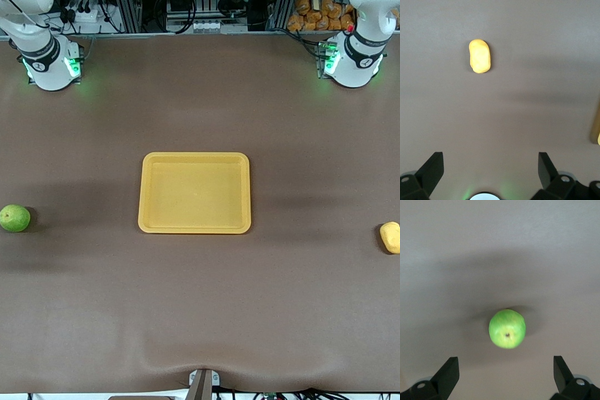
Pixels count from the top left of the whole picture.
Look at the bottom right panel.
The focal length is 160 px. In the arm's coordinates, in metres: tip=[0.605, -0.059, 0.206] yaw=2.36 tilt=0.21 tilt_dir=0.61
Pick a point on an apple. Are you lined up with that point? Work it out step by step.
Apple: at (506, 328)
Where the gripper would land: (514, 297)
Offset right in the image ≈ -0.013 m
Offset up in the image ≈ -0.042 m
Image right, in the arm's axes = (cos(yaw), sin(yaw)) = (cos(2.36), sin(2.36)) = (-0.710, 0.704)
Image up, in the arm's axes = (-sin(yaw), cos(yaw)) = (-0.704, -0.710)
Move = offset right × image right + offset up × image up = -0.013 × (-0.710, 0.704) + (-0.042) × (-0.704, -0.710) = (0.039, 0.021) m
New position = tip + move = (0.605, -0.059) + (0.039, 0.021) = (0.644, -0.038) m
Length of the move = √(0.039² + 0.021²) = 0.044 m
Lined up (within 0.02 m)? 0.044 ≥ 0.02, so no
